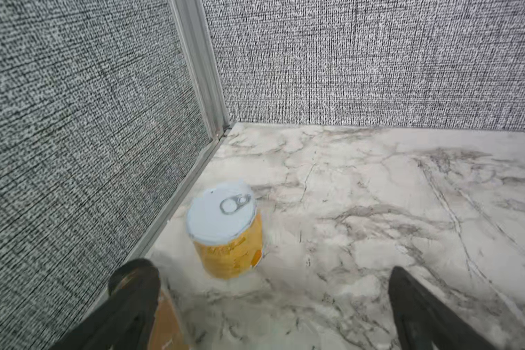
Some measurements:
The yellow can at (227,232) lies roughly 5.2 in from the fingertips.
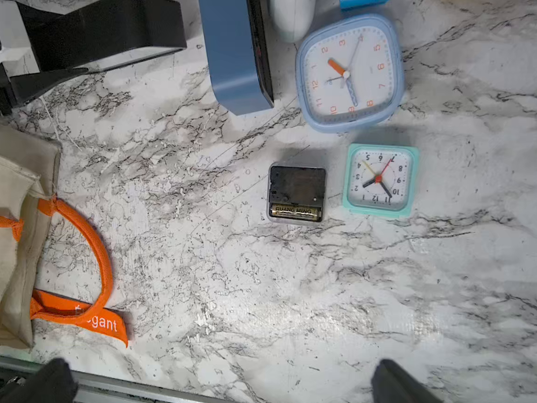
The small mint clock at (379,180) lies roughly 10.3 in from the fingertips.
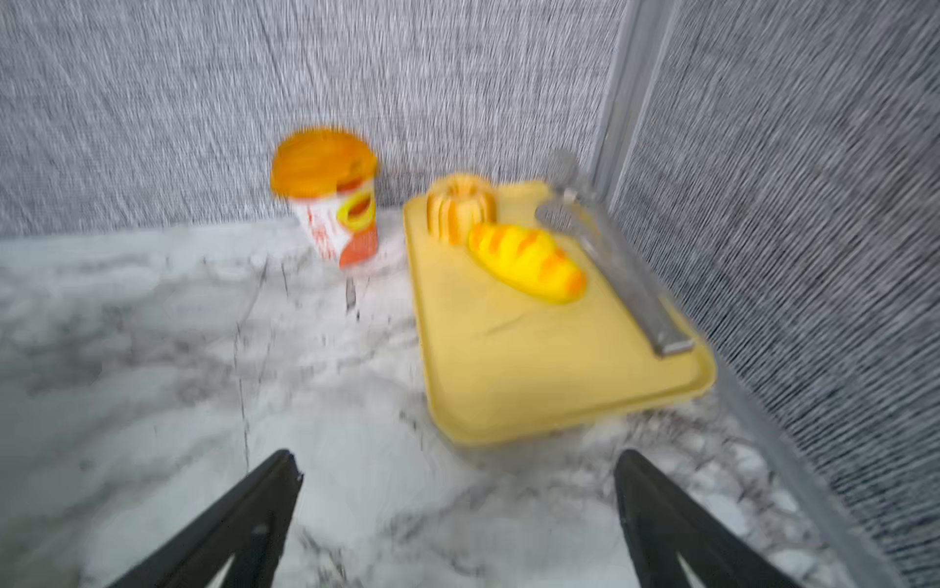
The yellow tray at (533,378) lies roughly 6.8 in from the fingertips.
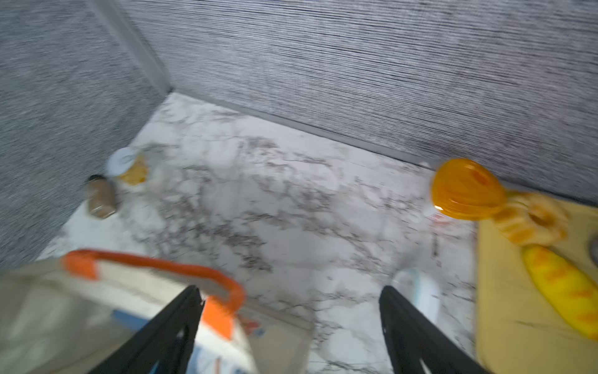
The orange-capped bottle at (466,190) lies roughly 13.9 in from the fingertips.
